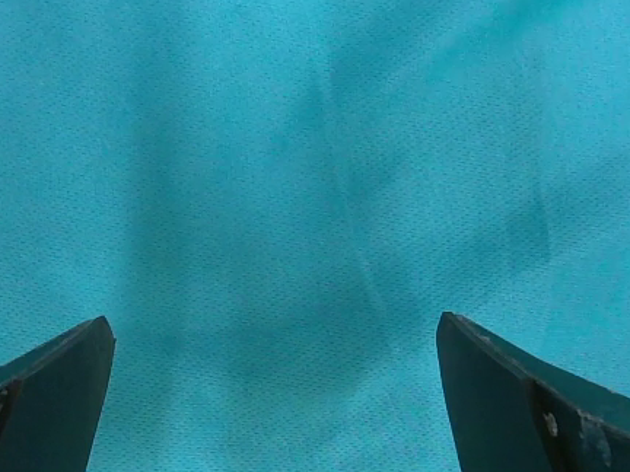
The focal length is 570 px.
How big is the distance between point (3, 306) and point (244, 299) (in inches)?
2.94

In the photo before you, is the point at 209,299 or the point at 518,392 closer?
the point at 518,392

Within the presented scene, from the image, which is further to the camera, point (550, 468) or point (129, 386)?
point (129, 386)

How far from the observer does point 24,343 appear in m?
0.170

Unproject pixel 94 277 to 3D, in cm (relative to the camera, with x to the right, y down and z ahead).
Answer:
(-6.8, 1.3, 17.2)

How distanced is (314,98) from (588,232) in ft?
0.315

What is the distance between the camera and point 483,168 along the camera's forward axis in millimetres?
182

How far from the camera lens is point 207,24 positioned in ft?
0.576

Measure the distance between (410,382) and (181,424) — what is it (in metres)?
0.073

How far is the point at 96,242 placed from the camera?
0.565ft

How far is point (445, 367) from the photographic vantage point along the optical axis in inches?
5.63

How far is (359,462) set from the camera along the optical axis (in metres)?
0.178

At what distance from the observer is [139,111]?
6.83 inches

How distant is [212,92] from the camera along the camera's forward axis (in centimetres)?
17.5

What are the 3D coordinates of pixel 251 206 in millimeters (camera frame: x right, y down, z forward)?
(-20, -9, 176)

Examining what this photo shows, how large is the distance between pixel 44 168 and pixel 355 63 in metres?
0.101

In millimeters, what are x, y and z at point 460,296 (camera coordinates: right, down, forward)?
(45, 19, 181)

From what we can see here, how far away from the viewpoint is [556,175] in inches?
7.26

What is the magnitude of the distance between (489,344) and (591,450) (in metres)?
0.043

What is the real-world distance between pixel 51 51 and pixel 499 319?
162 mm

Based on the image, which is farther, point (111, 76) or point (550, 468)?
point (111, 76)
